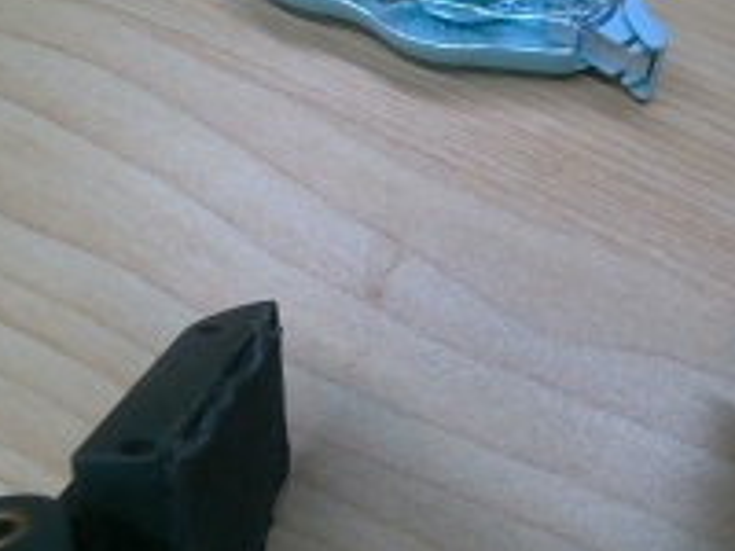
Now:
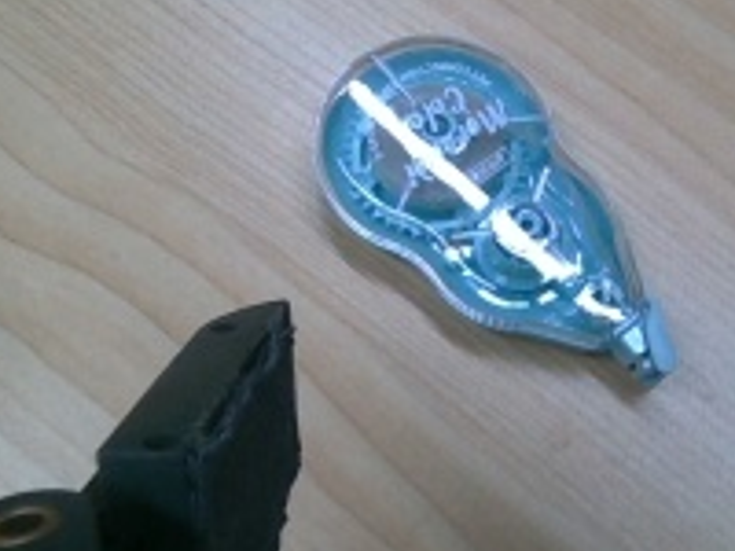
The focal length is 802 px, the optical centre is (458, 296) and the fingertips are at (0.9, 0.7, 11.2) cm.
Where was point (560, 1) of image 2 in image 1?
out of view
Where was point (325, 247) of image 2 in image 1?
[244, 27]
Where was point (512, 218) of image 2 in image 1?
out of view
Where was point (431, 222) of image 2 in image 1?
out of view
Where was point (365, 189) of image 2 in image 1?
out of view
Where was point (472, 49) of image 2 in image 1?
out of view
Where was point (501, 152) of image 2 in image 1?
out of view
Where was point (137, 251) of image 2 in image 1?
[28, 59]
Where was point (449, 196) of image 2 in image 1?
out of view
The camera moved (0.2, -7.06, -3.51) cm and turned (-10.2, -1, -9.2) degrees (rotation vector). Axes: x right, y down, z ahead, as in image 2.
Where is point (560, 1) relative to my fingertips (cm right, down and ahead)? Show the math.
Match in image 1: out of view, so can't triangulate
Estimated depth ≈ 19.8 cm
Right of the camera = (x - centre x) × depth / focal length = (560 - 458) × 19.8 / 802 = 2.5 cm
Down from the camera = (y - centre y) × depth / focal length = (1 - 296) × 19.8 / 802 = -7.3 cm
Offset = (right, down, depth) - fingertips = (2.5, -7.3, 19.8) - (0.9, 0.7, 11.2) = (1.6, -8.0, 8.6) cm
Between the fingers? no
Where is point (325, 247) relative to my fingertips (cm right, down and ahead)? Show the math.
Match in image 1: (244, 27)
Lens distortion: small
Without the rotation = (244, 27) rotated by (10.2, 1, 9.2) degrees = (303, -175)
Disparity in y = -175 - 247 = -422 px
Pixels from centre = -175 - 296 = -471 px
Depth = (focal length × move down - pixels from centre × move ahead) / disparity = (802 × (-7.06) - (-471) × (-3.51)) / (-422) = (-5662.12 - 1653.21) / (-422) = -7315.33 / (-422) = 17.3 cm
Right of the camera = (x - centre x) × depth / focal length = (325 - 458) × 17.3 / 802 = -2.9 cm
Down from the camera = (y - centre y) × depth / focal length = (247 - 296) × 17.3 / 802 = -1.1 cm
Offset = (right, down, depth) - fingertips = (-2.9, -1.1, 17.3) - (0.9, 0.7, 11.2) = (-3.8, -1.8, 6.1) cm
Between the fingers? no
